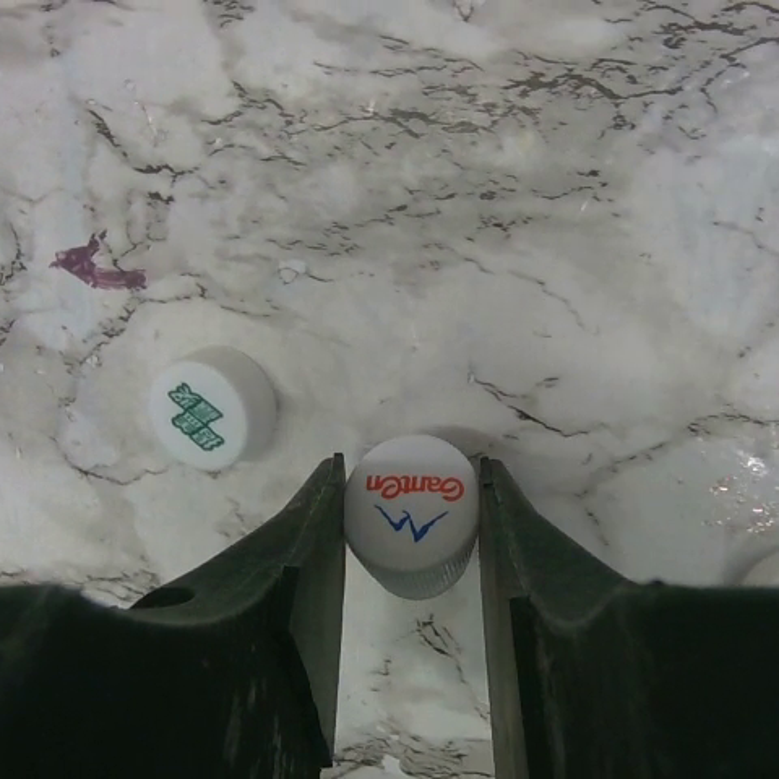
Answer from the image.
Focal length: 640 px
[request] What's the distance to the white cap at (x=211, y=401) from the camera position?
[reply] roughly 0.154 m
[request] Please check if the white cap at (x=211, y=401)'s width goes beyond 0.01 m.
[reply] yes
